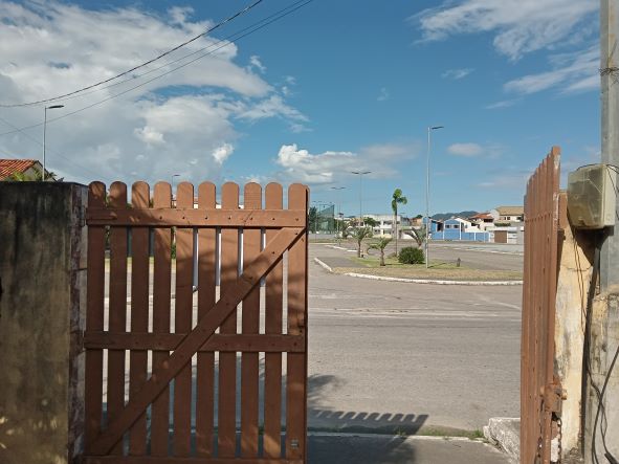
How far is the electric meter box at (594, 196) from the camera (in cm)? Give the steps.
Opposite edges: (592, 163), (592, 229)
Real size ~ 36.1 cm
Size in pixels = 229 - 163 = 66 px
Focal length ~ 510 px
Depth = focal length * real size / size in pixels = 510 * 36.1 / 66 = 279.0 cm
